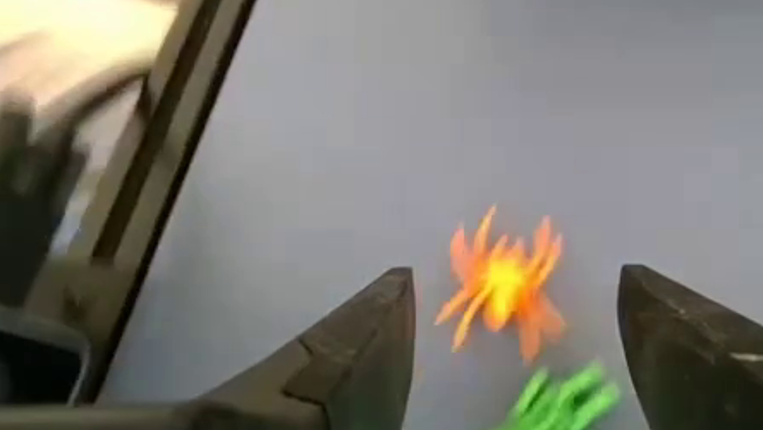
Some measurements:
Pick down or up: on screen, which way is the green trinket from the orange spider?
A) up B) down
B
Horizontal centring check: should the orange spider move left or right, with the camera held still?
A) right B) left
B
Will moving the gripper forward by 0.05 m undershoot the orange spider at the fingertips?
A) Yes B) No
B
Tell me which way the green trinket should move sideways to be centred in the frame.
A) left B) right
A
